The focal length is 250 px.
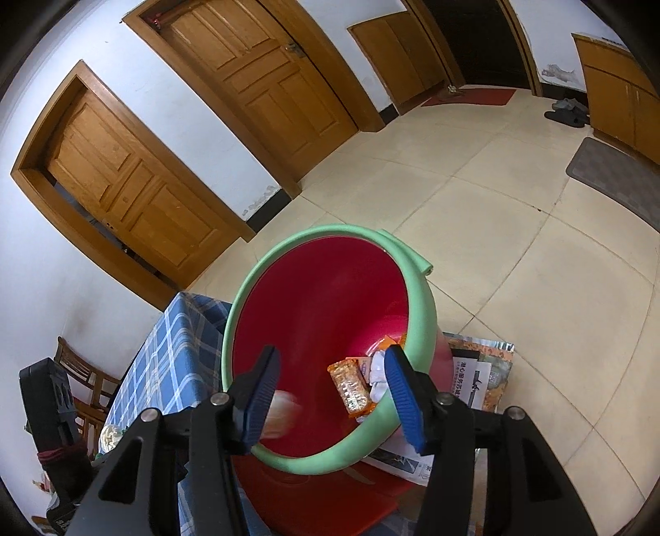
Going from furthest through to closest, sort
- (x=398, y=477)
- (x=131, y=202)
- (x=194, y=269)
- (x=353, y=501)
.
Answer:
(x=194, y=269)
(x=131, y=202)
(x=398, y=477)
(x=353, y=501)

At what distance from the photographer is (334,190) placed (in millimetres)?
1498

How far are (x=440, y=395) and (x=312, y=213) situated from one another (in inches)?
58.51

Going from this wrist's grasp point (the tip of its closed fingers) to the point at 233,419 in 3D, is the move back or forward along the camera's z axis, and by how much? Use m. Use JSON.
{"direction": "back", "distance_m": 0.056}

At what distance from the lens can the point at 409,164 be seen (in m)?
1.235

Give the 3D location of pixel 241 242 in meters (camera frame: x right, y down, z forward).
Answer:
(-0.690, -0.339, 1.841)

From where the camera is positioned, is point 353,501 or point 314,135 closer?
point 353,501

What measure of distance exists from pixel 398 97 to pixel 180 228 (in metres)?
2.053

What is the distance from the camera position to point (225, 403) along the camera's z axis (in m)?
0.076

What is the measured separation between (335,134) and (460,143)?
3.653 ft

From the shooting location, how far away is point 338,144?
190.0 centimetres

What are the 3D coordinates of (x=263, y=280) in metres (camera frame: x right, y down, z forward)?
(-0.084, -0.007, 0.311)

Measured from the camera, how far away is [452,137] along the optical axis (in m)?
1.175

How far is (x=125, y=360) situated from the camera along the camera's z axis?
1696mm

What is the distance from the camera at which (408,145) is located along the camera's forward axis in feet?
4.457

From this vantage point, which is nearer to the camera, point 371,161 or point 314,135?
point 371,161

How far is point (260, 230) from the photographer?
5.722 feet

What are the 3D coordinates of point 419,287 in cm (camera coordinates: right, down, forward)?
(6.2, 0.0, 17.0)

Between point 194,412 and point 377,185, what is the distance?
137.4 centimetres

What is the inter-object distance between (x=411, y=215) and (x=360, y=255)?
0.846 metres

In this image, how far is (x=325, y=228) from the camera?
0.262 m

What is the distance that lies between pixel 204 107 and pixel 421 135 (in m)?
1.393

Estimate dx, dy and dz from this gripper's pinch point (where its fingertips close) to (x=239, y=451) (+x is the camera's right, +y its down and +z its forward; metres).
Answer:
(-0.031, 0.018, -0.062)

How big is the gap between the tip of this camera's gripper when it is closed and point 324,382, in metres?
0.291

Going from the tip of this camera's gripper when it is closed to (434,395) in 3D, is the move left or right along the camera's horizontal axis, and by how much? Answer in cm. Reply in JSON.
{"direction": "right", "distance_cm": 3.6}

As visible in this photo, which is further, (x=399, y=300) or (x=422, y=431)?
(x=399, y=300)

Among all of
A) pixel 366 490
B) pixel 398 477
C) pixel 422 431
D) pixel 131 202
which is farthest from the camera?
pixel 131 202
